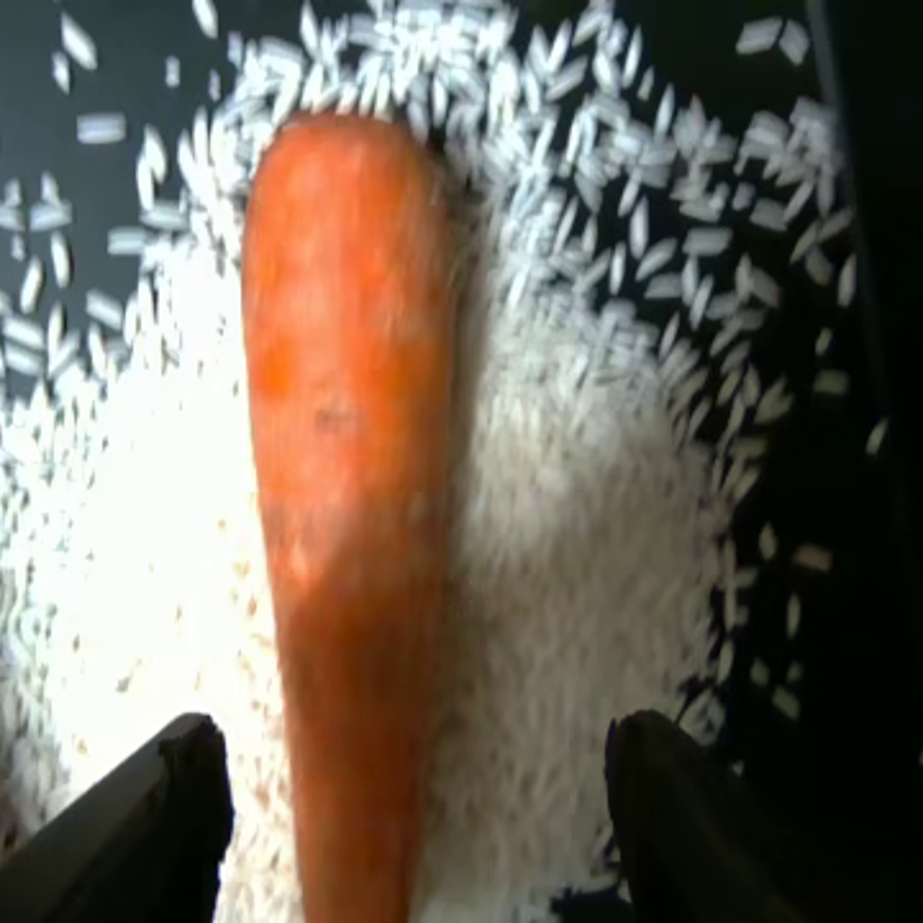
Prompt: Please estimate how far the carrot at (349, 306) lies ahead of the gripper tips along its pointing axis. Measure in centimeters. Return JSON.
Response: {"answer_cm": 3}

